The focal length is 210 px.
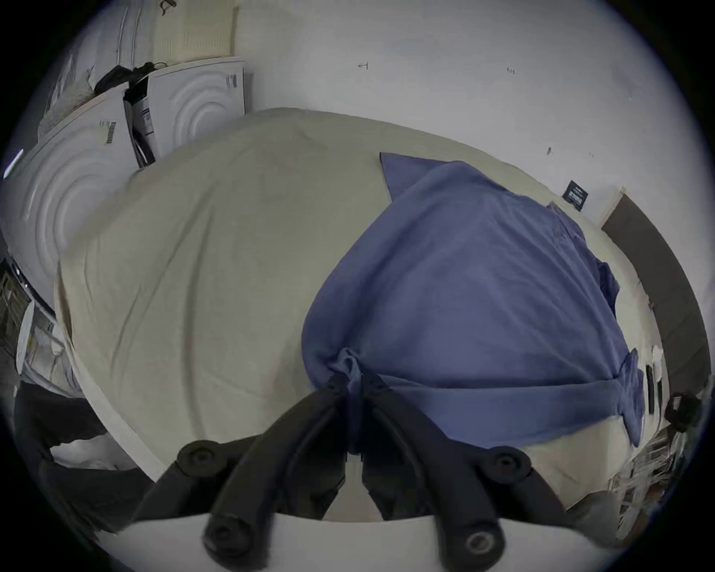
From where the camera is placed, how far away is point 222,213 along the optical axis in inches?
8.66

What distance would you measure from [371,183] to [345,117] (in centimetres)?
68.8

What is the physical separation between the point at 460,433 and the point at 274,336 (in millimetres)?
162

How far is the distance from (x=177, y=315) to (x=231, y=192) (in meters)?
0.195

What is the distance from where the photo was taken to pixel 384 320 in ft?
0.565

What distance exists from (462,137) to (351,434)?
113.0 centimetres

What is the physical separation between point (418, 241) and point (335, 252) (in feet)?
0.312

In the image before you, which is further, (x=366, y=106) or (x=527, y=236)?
(x=366, y=106)

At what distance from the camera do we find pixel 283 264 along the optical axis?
185 mm

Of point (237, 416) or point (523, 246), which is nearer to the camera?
point (237, 416)

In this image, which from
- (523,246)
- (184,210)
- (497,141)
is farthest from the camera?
(497,141)

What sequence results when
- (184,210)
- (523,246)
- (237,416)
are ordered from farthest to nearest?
(523,246)
(184,210)
(237,416)

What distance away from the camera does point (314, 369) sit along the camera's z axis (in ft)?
0.433

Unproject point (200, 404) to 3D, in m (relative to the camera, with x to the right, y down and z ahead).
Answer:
(-0.114, 0.086, 0.110)

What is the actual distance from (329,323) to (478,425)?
0.482 ft

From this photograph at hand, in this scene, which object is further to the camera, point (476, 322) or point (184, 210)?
point (184, 210)

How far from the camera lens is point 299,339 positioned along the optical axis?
150mm

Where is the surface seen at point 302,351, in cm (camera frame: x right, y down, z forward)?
(-3.9, 4.6, 14.2)

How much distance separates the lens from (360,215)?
23.7cm

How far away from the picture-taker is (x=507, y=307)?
19.6 cm

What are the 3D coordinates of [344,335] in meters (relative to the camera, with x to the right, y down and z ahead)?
(-0.010, 0.037, 0.156)

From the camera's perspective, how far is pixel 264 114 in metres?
0.662

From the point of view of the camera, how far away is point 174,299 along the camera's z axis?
0.491ft
